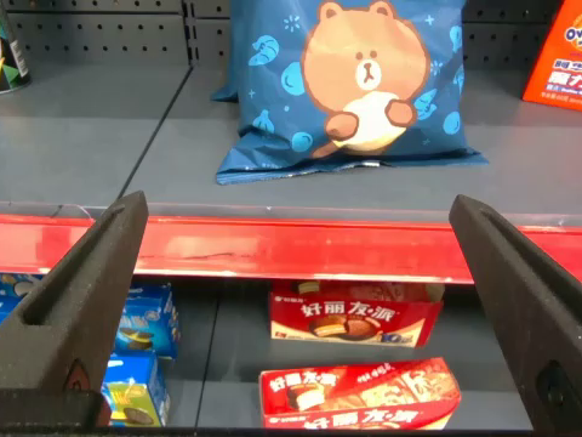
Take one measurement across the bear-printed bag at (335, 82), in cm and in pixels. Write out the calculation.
True size ≈ 22.7 cm
Edges: (219, 93), (464, 72)
Size in the image = √((464 − 219)² + (93 − 72)²) = 246 px
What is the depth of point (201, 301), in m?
0.70
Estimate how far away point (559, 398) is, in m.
0.08
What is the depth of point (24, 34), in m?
0.48
